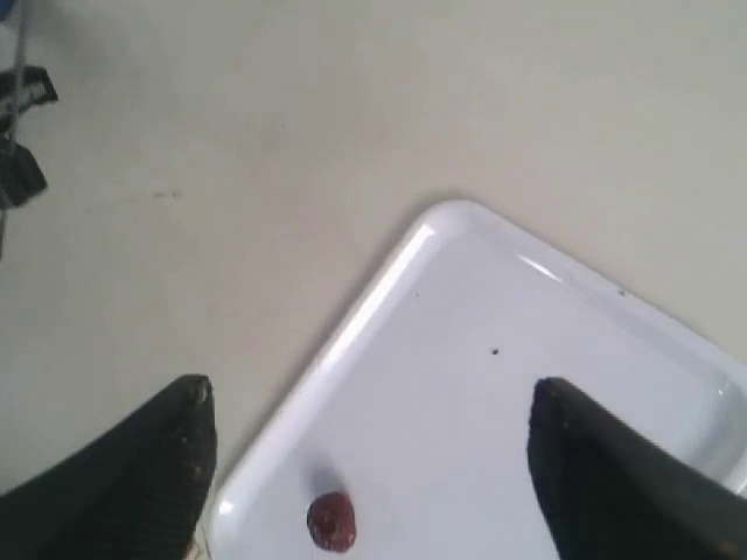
[request] What is the remaining forward travel for the fingers to reach the glossy white plastic tray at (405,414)? Answer in m. Roughly is fine.
[reply] 0.16
[request] Estimate how far the glossy white plastic tray sits to the left or right of the gripper tips. Answer in m. Roughly is fine. Count right as positive.
[reply] 0.02
